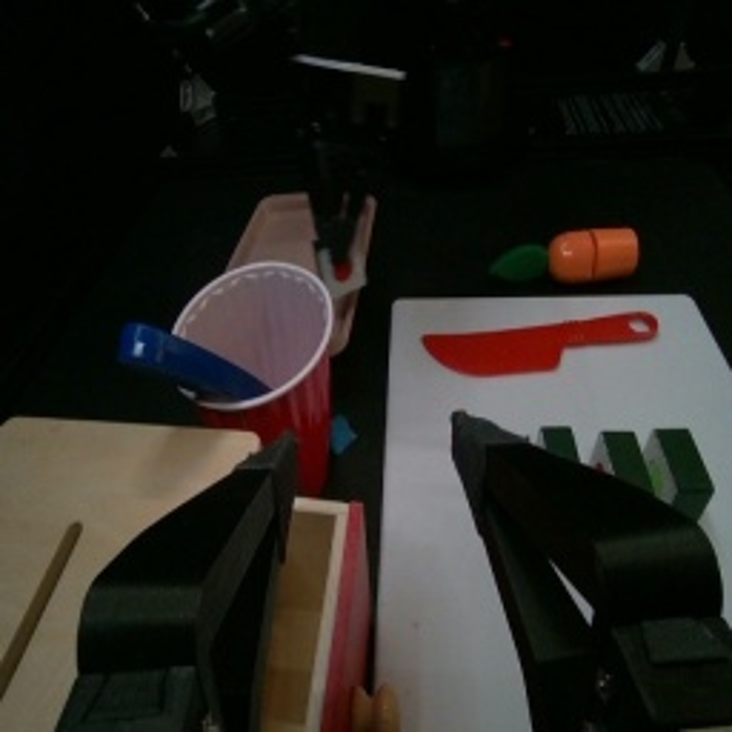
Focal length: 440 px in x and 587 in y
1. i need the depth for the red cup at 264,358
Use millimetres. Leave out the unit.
302
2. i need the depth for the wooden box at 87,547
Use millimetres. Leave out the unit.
178
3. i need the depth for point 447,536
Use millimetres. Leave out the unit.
270
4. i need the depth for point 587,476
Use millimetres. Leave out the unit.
95
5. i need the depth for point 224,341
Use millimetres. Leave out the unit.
280
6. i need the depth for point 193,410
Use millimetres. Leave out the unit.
349
